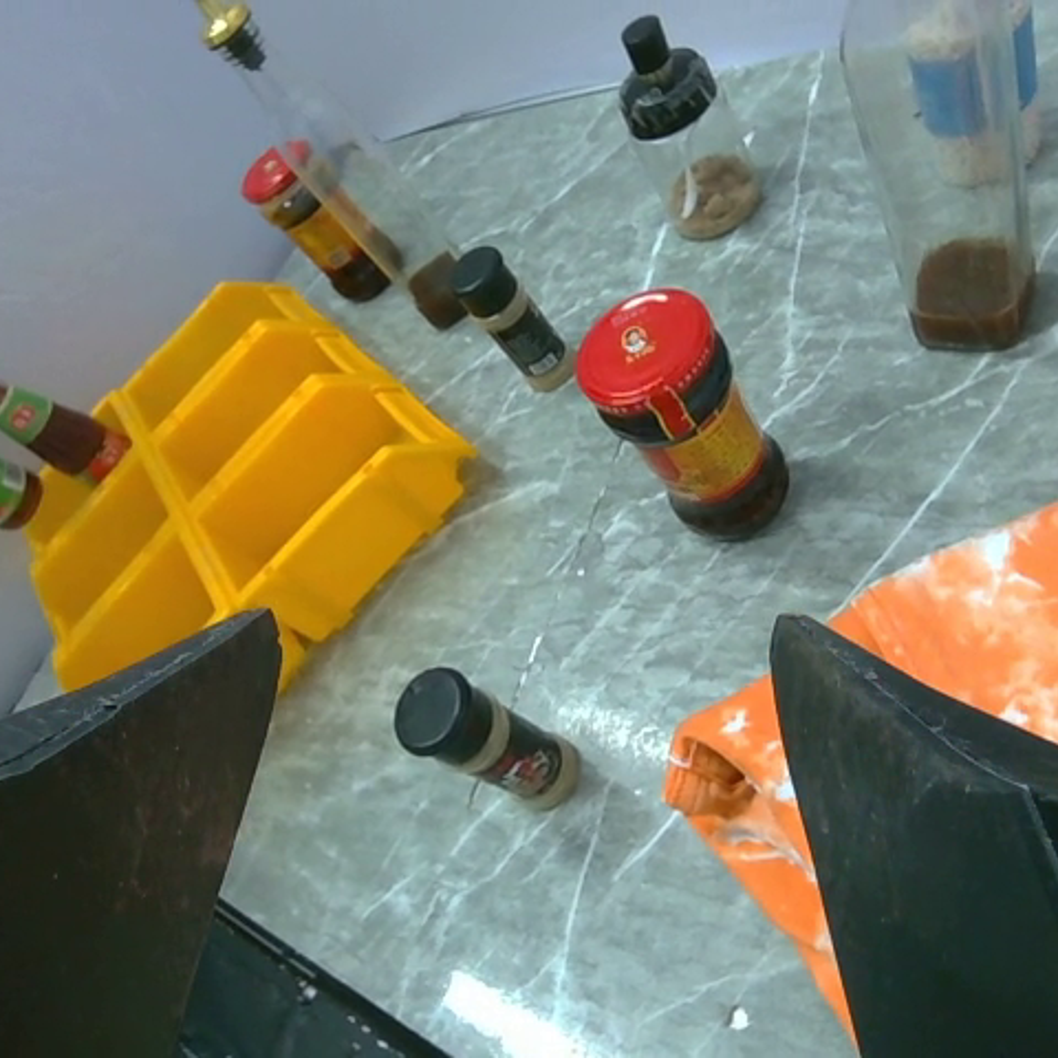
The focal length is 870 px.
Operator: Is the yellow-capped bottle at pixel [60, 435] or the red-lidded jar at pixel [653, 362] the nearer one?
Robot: The red-lidded jar, I think.
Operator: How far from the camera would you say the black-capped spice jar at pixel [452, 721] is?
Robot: The depth is 14.7 inches.
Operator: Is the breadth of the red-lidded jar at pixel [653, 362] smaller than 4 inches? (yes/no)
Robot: yes
